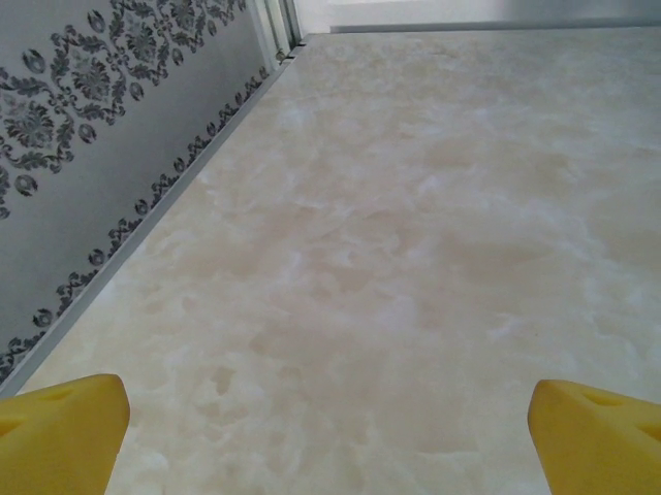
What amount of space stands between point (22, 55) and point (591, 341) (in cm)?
36.0

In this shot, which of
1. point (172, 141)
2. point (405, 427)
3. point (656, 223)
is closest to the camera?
point (405, 427)

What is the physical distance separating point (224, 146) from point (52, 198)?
13.0cm

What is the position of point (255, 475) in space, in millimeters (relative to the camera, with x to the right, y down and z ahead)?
(-28, 93, 167)

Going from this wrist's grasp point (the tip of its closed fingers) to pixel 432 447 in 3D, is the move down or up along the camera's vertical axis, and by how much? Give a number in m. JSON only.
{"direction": "down", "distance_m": 0.044}

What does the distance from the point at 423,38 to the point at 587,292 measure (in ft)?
0.978

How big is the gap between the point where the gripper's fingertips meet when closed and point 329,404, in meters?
0.094

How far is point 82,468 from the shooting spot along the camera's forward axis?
0.079 meters

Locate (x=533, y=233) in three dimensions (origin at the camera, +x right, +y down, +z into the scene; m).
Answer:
(0.114, -0.009, 0.219)

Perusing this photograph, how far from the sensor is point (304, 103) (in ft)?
1.155

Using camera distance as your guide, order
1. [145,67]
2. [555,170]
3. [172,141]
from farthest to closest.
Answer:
[172,141], [145,67], [555,170]

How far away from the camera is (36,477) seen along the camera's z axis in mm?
67

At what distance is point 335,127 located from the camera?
0.319 meters

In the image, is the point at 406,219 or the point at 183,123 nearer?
the point at 406,219

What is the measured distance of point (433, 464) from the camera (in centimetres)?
15.8

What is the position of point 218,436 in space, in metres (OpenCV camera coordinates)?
(-0.047, 0.083, 0.181)

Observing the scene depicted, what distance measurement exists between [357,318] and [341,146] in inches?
5.77

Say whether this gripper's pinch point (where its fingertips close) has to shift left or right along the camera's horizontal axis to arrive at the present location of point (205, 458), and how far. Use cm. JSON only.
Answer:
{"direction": "left", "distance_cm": 5.2}

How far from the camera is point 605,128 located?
261 millimetres

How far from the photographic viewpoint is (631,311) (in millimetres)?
181

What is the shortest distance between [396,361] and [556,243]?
10.7cm

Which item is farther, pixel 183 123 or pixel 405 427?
pixel 183 123

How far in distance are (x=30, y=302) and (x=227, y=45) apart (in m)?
0.310

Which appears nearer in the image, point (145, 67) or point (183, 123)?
point (145, 67)

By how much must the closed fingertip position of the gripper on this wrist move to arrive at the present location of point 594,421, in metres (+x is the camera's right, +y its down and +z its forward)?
(0.048, -0.003, -0.021)

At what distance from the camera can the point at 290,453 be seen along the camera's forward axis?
17.0cm

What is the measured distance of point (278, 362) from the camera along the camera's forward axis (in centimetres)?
19.9
